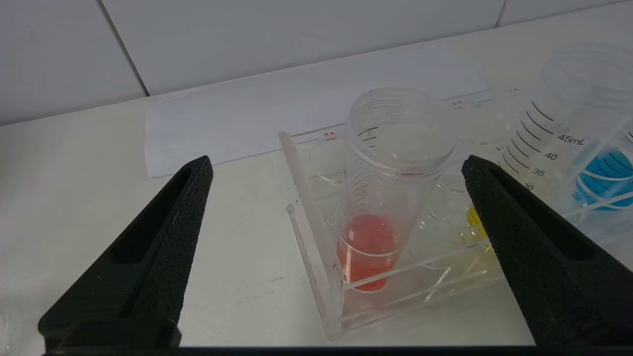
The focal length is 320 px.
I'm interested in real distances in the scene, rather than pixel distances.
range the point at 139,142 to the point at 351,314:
223 millimeters.
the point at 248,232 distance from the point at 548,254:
169 millimeters.
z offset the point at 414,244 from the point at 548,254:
124 millimeters.
